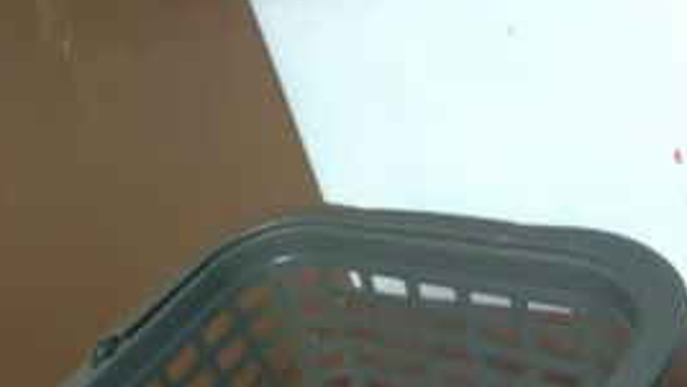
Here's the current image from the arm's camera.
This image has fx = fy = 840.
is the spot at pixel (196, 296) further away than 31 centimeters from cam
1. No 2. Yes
2. Yes
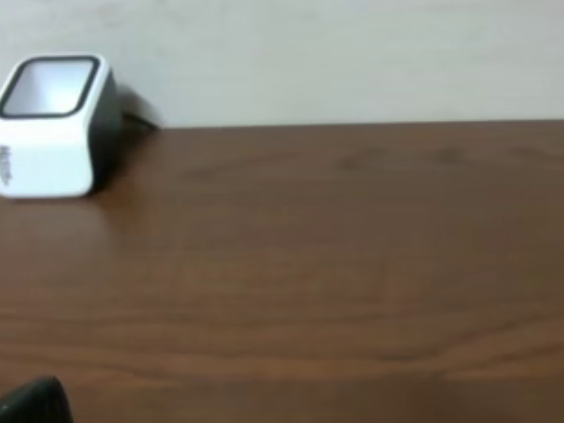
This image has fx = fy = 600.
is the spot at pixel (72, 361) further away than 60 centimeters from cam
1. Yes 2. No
2. No
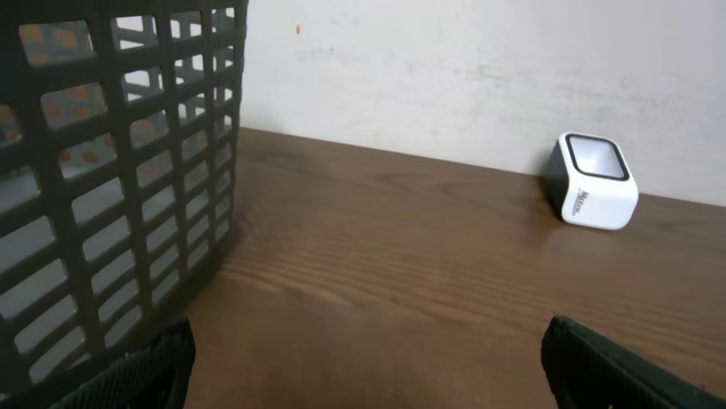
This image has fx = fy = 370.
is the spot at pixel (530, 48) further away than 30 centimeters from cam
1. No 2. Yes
2. Yes
